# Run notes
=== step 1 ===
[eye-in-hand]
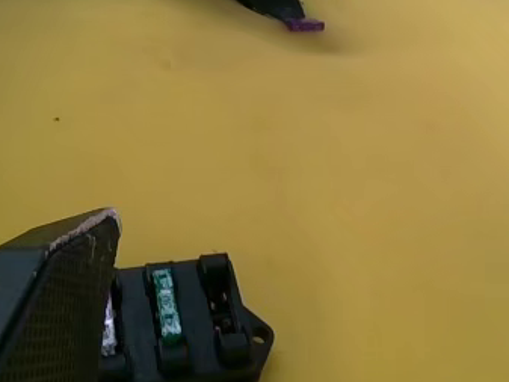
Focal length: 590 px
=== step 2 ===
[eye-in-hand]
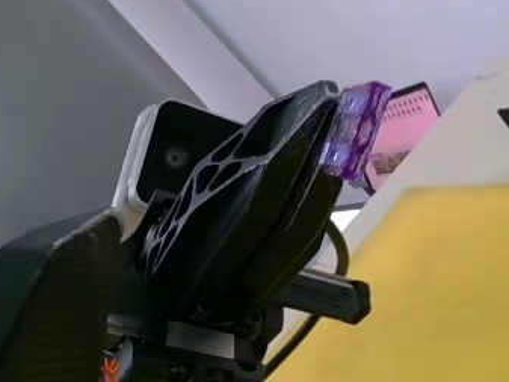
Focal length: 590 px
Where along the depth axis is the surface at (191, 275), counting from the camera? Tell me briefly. The camera is 0.154 m from the surface at (191, 275).
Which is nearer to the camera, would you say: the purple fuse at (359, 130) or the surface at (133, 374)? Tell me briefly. That would be the purple fuse at (359, 130).
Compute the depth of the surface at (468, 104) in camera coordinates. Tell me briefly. Around 0.726 m.
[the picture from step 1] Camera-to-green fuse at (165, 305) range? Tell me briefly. Around 0.151 m.
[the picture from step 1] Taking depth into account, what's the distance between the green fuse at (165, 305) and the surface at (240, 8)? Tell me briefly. My estimate is 0.188 m.
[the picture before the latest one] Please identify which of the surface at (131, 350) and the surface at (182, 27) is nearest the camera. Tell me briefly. That's the surface at (131, 350).
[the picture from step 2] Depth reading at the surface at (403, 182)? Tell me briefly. Around 0.688 m.
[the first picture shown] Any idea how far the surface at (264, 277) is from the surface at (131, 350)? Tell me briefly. Just about 0.061 m.
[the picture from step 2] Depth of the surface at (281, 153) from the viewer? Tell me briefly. It's about 0.123 m away.
